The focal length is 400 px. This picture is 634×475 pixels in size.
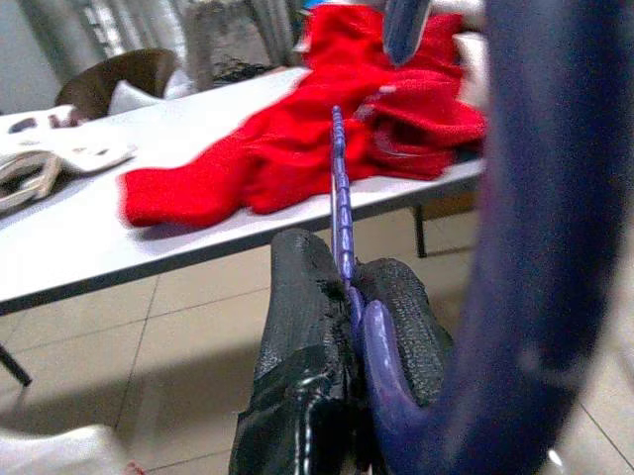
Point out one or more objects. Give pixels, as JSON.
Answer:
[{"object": "hanger", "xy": [342, 213]}]

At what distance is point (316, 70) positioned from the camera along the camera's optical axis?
18.88 inches

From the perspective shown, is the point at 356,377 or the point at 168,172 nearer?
the point at 356,377

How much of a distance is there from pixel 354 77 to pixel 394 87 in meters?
0.067

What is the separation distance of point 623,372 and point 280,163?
39.17 inches

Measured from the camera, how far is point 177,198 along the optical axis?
1.171 feet

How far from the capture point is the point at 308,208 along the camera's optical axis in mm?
350

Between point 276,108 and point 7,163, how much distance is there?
0.397 m

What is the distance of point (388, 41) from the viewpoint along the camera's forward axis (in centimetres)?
11.5

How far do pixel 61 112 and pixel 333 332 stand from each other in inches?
28.55

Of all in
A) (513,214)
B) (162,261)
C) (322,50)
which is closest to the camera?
(513,214)

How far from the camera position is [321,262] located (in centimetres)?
8.2

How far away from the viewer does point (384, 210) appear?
0.348m

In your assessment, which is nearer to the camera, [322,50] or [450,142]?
[450,142]

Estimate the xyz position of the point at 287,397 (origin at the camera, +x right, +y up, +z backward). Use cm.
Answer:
(-0.4, -2.2, -5.4)

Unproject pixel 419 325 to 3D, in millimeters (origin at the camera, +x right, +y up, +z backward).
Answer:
(17, -15, -66)

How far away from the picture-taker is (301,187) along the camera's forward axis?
355mm

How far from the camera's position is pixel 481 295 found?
5.5 centimetres
